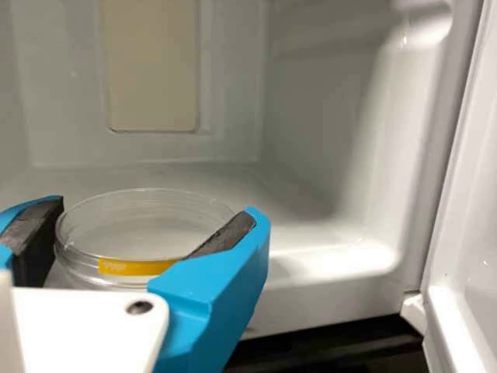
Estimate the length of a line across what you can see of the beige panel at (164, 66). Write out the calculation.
Real span: about 9.9 cm
Endpoints: (104, 66), (199, 66)
Span in pixels = 199 - 104 = 95 px
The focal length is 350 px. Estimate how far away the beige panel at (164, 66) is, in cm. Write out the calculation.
Distance from the camera = focal length * real span / span in pixels = 350 * 9.9 / 95 = 36.5 cm
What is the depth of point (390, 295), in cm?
20.5
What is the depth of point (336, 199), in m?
0.27
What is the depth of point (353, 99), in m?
0.25
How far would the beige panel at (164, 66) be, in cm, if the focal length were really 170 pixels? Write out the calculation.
Distance from the camera = focal length * real span / span in pixels = 170 * 9.9 / 95 = 17.7 cm
